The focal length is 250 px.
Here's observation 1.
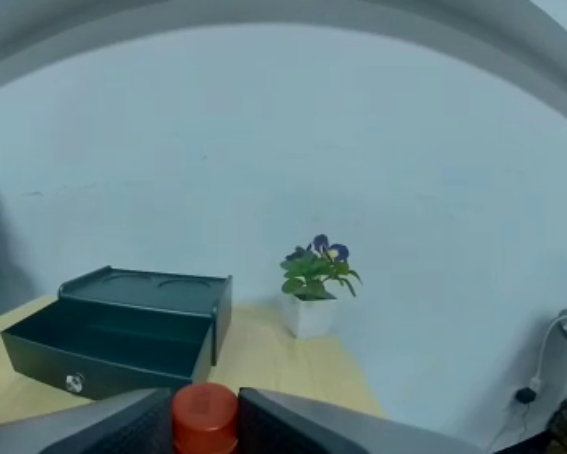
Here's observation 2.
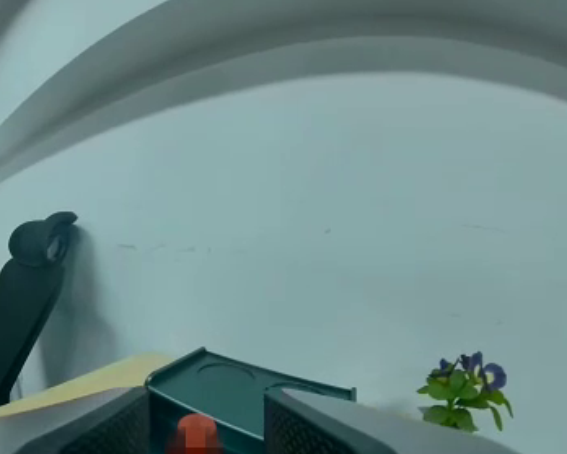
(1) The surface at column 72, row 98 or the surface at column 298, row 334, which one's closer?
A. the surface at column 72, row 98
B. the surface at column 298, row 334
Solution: B. the surface at column 298, row 334
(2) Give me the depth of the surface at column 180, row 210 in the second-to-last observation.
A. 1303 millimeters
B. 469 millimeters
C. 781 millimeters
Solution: B. 469 millimeters
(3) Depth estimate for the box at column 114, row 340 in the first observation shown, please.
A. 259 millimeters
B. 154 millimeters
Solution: A. 259 millimeters
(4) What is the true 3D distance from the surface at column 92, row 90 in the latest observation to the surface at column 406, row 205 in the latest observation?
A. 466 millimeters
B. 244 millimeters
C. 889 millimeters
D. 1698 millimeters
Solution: C. 889 millimeters
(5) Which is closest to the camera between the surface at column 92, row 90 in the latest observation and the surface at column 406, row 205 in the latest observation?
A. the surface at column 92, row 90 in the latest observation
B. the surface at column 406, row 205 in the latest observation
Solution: B. the surface at column 406, row 205 in the latest observation
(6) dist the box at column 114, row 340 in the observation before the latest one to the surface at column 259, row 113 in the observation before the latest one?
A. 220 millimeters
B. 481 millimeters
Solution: B. 481 millimeters
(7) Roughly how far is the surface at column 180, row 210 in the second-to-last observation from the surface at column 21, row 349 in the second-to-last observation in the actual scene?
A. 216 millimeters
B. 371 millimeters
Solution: B. 371 millimeters
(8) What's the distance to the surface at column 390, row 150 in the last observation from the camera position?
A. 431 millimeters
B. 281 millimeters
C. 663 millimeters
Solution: A. 431 millimeters
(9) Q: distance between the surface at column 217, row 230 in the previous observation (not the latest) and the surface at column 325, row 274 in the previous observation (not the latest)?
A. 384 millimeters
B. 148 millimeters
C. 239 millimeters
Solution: C. 239 millimeters
